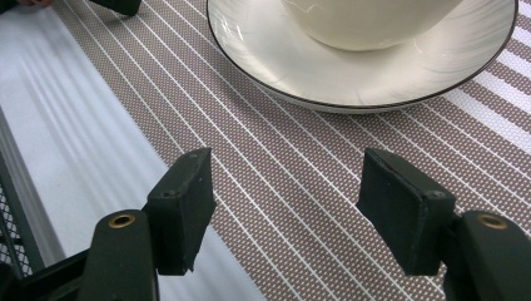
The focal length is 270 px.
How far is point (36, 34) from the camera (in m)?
0.227
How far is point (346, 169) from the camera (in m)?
0.151
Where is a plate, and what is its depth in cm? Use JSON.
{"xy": [327, 78], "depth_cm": 16.8}
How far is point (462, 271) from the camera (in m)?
0.060
